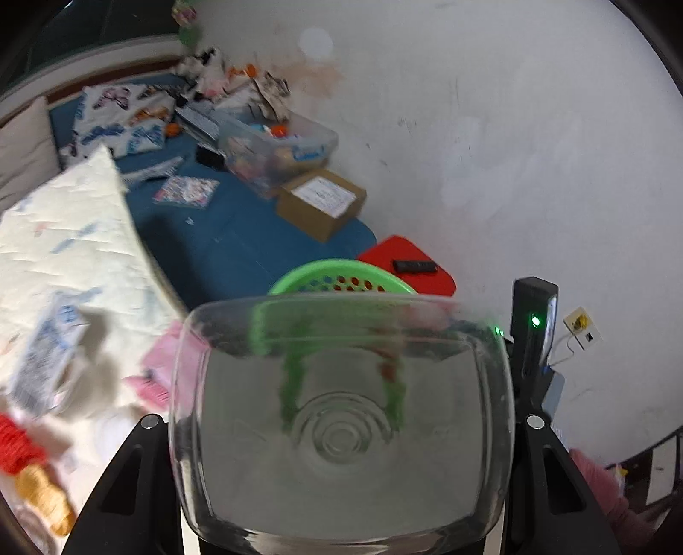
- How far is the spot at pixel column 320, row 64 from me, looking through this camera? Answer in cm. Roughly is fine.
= 74
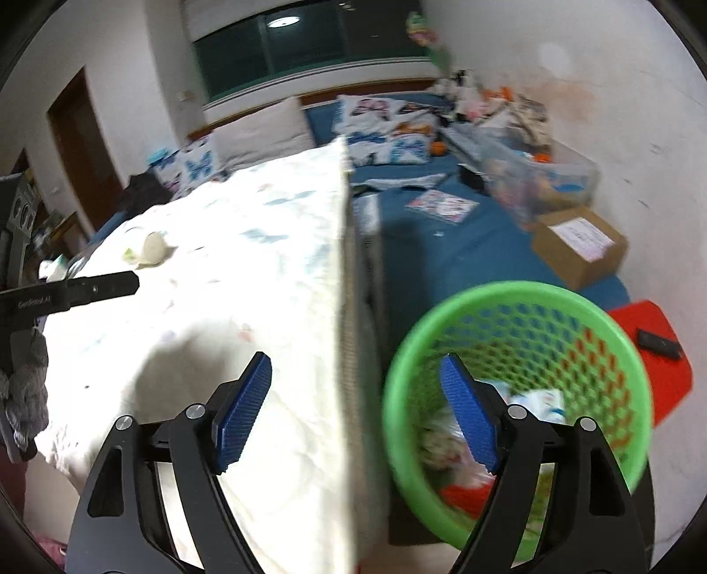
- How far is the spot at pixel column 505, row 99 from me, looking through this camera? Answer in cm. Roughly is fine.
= 88
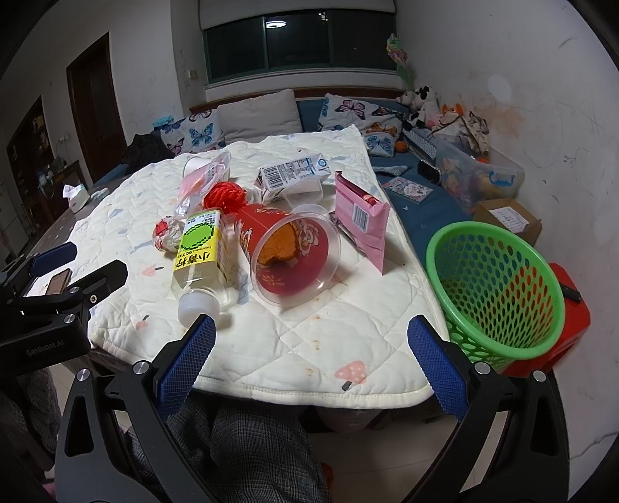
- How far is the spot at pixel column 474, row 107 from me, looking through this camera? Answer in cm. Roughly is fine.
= 94
